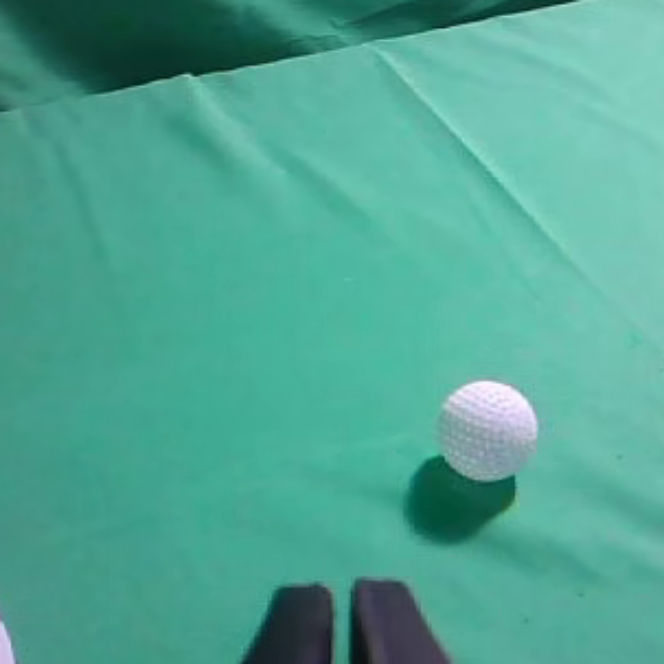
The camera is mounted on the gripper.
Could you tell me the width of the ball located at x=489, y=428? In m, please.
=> 0.038
